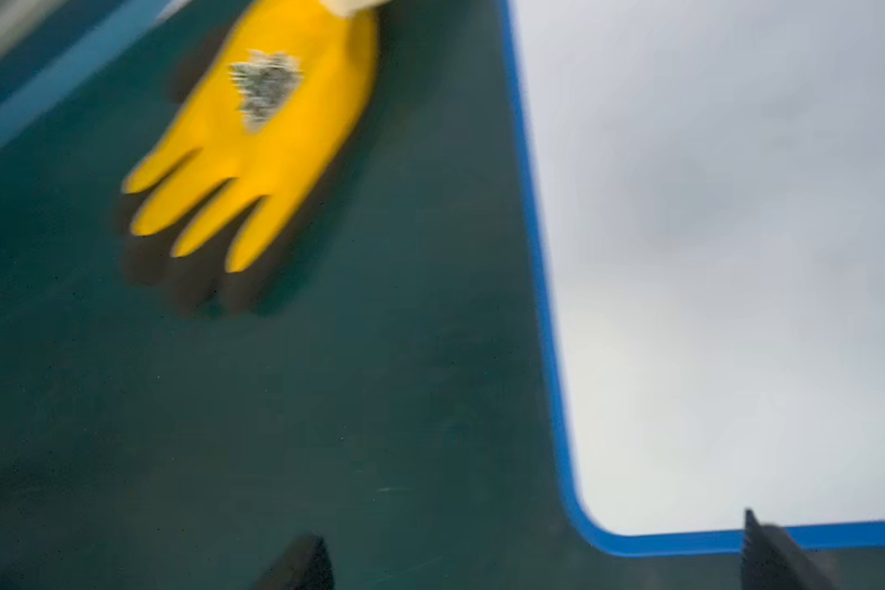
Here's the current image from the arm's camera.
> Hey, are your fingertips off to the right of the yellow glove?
yes
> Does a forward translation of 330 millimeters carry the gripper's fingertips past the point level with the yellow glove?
yes
